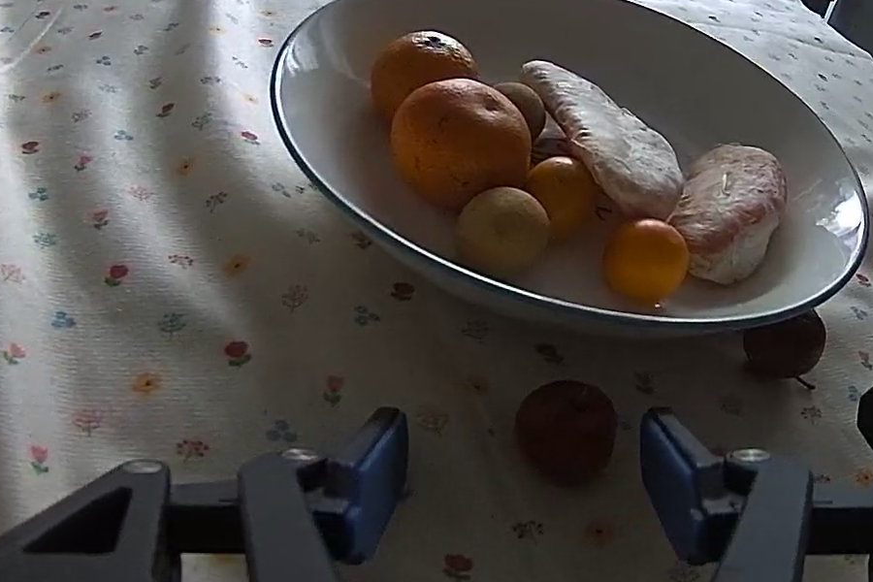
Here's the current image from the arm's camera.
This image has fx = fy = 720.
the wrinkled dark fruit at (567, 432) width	2.5 cm
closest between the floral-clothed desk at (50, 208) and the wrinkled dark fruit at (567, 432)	the wrinkled dark fruit
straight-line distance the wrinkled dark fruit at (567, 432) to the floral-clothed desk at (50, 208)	17.6 cm
